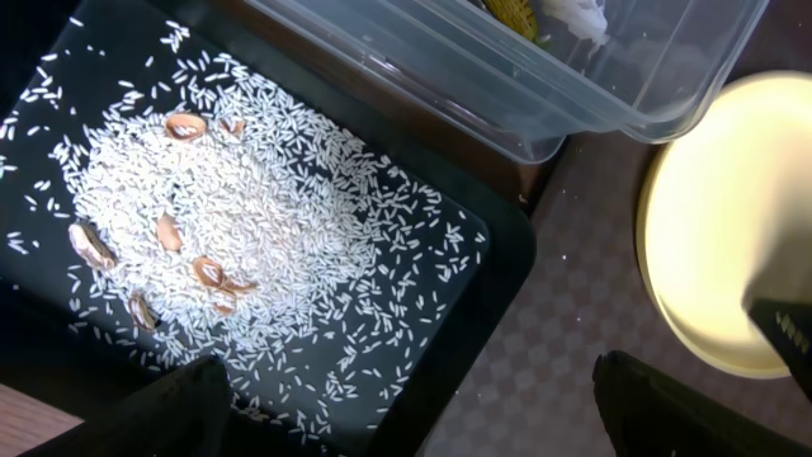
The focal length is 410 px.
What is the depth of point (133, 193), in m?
0.213
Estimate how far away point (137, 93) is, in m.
0.211
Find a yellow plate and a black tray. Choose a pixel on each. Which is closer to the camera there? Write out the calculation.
Yellow plate: pixel (726, 198), depth ≈ 26.5 cm
Black tray: pixel (85, 368), depth ≈ 20.9 cm
Comparison: 20.9 < 26.5
Answer: black tray
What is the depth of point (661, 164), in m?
0.253
